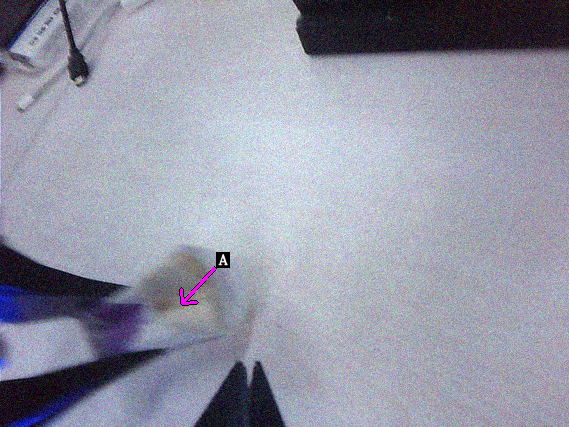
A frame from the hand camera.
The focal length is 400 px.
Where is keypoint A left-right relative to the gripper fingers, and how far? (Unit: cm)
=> 4.3 cm to the left.
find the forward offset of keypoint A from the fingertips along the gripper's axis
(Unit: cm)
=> 7.8 cm.
